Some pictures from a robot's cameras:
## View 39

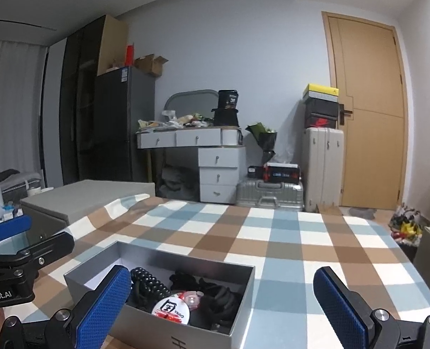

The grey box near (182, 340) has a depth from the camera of 0.4 feet.
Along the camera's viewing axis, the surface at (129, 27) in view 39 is 7.7 feet out.
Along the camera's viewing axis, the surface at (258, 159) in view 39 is 6.9 feet out.
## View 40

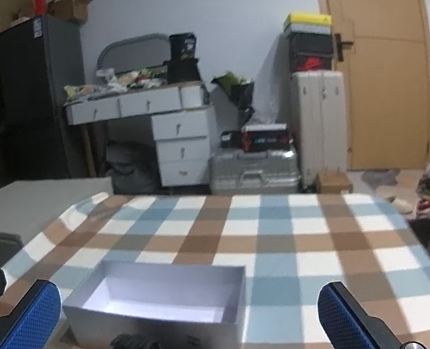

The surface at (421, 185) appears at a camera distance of 5.4 feet.
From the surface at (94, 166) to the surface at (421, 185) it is 7.5 feet.
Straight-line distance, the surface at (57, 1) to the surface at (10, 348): 8.9 feet.
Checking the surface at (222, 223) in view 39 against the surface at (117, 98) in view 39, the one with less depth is the surface at (222, 223) in view 39.
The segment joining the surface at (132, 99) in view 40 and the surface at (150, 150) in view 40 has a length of 1.6 feet.
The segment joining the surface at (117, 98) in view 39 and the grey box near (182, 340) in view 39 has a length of 7.3 feet.
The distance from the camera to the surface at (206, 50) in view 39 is 6.9 feet.
